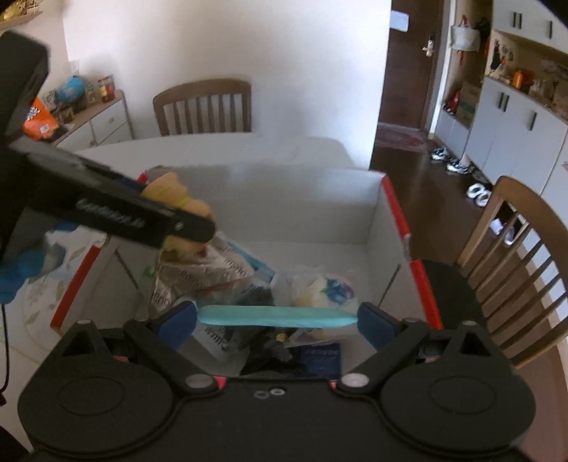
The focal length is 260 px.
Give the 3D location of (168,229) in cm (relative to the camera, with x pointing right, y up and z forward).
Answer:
(-5.6, 0.7, 12.8)

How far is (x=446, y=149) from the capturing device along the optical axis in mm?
2165

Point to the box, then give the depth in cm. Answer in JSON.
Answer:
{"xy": [398, 216], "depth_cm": 22.4}

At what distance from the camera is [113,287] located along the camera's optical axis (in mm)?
222

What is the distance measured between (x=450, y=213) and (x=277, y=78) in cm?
145.9

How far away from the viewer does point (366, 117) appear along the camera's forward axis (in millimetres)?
1134

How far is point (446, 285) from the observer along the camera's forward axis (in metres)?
0.656

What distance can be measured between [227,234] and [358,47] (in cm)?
108.9

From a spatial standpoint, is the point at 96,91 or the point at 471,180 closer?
the point at 96,91

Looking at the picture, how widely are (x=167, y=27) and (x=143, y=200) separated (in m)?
1.269

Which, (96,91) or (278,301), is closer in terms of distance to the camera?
(278,301)

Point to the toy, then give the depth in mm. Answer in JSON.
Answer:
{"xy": [170, 193], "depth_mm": 180}

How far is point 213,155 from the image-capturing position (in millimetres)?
523

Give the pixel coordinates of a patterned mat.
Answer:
(46, 284)

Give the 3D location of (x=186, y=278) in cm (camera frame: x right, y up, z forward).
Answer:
(-7.6, -3.1, 21.4)

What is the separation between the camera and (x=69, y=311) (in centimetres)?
15.5

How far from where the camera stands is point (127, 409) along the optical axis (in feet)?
0.133

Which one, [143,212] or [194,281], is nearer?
[143,212]

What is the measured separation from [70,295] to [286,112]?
1210 mm

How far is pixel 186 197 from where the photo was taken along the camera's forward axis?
0.609ft

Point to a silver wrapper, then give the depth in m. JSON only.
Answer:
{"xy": [198, 270], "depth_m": 0.216}
